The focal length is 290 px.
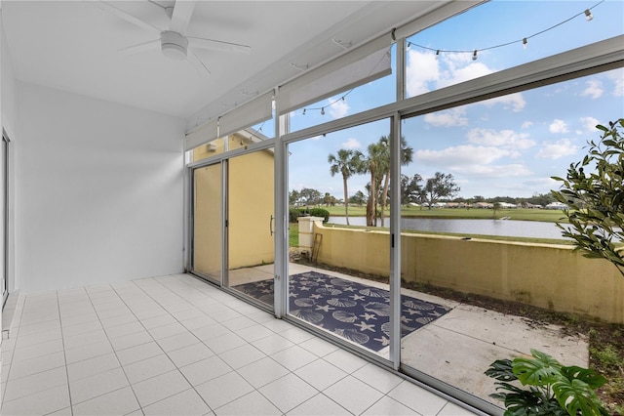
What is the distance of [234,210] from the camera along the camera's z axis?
4.59 meters

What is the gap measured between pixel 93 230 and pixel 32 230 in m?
0.71

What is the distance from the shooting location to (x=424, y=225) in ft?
7.58

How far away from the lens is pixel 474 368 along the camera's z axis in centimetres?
204

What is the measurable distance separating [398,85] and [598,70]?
1.20 meters

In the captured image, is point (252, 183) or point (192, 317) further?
point (252, 183)

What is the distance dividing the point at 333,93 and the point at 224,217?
274 cm

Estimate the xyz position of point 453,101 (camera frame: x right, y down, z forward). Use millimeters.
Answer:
(1026, -772, 2107)

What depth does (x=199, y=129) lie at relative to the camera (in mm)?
5230

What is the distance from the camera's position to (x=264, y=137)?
3.78 metres

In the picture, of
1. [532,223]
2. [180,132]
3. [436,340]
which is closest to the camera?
[532,223]

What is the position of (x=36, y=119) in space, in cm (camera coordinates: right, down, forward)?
(-401, -128, 424)

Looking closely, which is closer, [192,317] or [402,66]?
[402,66]

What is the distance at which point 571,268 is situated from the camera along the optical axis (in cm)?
170

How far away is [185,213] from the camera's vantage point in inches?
225

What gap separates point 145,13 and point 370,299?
3.30 m

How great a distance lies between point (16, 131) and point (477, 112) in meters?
5.55

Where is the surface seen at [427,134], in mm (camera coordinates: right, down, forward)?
(905, -577, 2283)

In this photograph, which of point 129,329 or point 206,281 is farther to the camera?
point 206,281

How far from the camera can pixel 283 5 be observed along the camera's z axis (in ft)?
8.08

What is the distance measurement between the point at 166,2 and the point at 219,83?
1.60 m

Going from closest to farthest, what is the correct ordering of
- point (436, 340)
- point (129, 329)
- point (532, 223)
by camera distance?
point (532, 223)
point (436, 340)
point (129, 329)

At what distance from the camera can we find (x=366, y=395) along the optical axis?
81.5 inches
